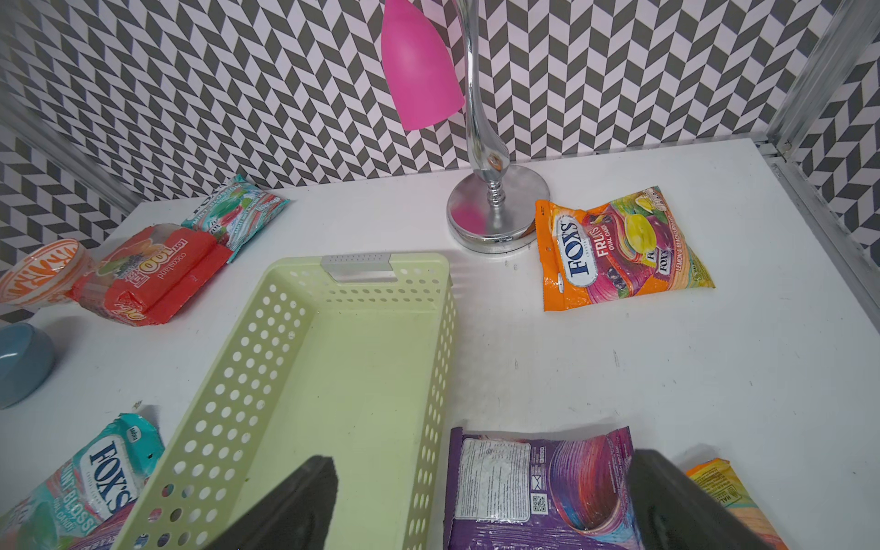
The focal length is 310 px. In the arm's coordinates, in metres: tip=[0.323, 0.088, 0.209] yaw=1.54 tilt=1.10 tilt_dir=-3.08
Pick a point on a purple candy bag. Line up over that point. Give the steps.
Purple candy bag: at (533, 493)
Spot straight below the gripper: (509, 504)
Error right in the picture ≈ 0.019 m
Error up in the picture ≈ 0.008 m
Picture right, in the arm's axes = (cos(yaw), sin(yaw)) = (cos(1.54), sin(1.54)) = (0.031, 1.000)
Picture up, in the arm's axes = (-sin(yaw), cos(yaw)) = (-1.000, 0.031)
Move = error right × picture right + error up × picture up = 0.019 × (0.031, 1.000) + 0.008 × (-1.000, 0.031) = (-0.007, 0.019) m
Target = tip + move = (0.323, 0.088) + (-0.007, 0.019) = (0.316, 0.107) m
Length of the move = √((-0.007)² + 0.019²) = 0.02025 m
Lined up already (within 0.02 m)? 0.02025 ≥ 0.02, so no
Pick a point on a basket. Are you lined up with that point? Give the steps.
Basket: at (325, 379)
Spot straight below the gripper: (509, 504)
Error right in the picture ≈ -0.195 m
Error up in the picture ≈ 0.108 m
Picture right, in the arm's axes = (cos(yaw), sin(yaw)) = (cos(1.54), sin(1.54)) = (0.031, 1.000)
Picture up, in the arm's axes = (-sin(yaw), cos(yaw)) = (-1.000, 0.031)
Move = error right × picture right + error up × picture up = -0.195 × (0.031, 1.000) + 0.108 × (-1.000, 0.031) = (-0.114, -0.192) m
Target = tip + move = (0.323, 0.088) + (-0.114, -0.192) = (0.209, -0.104) m
Length of the move = √((-0.114)² + (-0.192)²) = 0.223 m
Lined up (within 0.02 m)? 0.223 ≥ 0.02, so no
